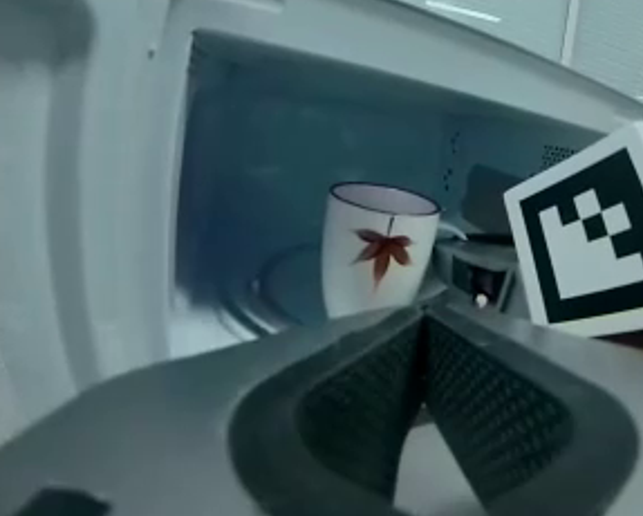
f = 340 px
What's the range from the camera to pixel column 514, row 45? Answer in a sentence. Pixel column 514, row 45 lies at roughly 131 millimetres from the camera.
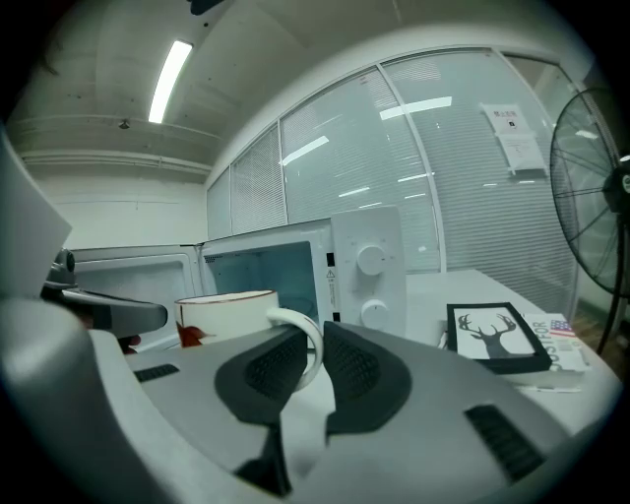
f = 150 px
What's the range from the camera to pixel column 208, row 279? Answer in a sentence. Pixel column 208, row 279 lies at roughly 324 millimetres from the camera.
